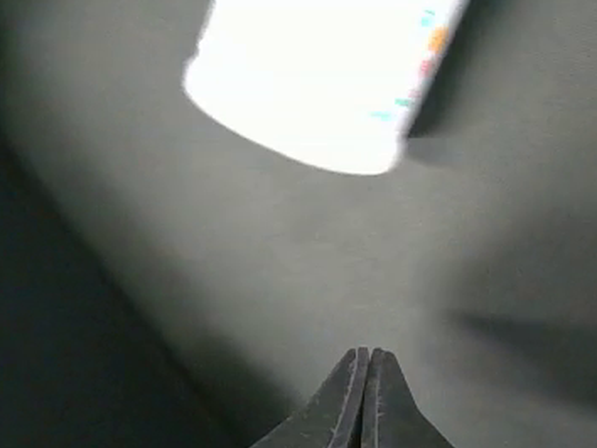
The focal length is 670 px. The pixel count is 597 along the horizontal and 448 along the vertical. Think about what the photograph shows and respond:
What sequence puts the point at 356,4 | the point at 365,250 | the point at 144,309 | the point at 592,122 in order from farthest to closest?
the point at 144,309 → the point at 365,250 → the point at 592,122 → the point at 356,4

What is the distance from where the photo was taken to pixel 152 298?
0.209m

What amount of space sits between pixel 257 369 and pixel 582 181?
0.108m

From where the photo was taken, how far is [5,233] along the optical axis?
0.195m

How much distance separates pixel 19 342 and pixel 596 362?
147 mm

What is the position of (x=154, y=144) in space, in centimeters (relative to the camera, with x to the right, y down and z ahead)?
(-4.0, -2.2, 19.7)

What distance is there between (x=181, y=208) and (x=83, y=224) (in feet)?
0.114

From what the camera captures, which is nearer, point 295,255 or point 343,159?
point 343,159

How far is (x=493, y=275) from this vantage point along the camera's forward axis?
16.5 cm

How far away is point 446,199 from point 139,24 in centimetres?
9.6

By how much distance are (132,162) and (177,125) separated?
1.9cm

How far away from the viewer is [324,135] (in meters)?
0.138

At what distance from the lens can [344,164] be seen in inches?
5.62

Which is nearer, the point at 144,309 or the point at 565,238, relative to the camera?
the point at 565,238

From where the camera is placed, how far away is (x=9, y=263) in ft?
0.622

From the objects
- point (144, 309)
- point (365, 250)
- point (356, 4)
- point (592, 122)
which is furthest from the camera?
point (144, 309)

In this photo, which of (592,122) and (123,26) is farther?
(123,26)

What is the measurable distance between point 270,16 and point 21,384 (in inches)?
4.25

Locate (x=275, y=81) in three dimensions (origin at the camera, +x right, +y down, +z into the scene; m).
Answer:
(-0.004, -0.028, 0.136)

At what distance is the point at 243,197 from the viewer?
7.44 inches

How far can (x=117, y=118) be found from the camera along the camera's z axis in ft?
0.656

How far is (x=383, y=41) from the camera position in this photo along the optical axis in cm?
12.9

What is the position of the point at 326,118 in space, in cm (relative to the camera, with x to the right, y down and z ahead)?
(0.6, -2.1, 13.6)
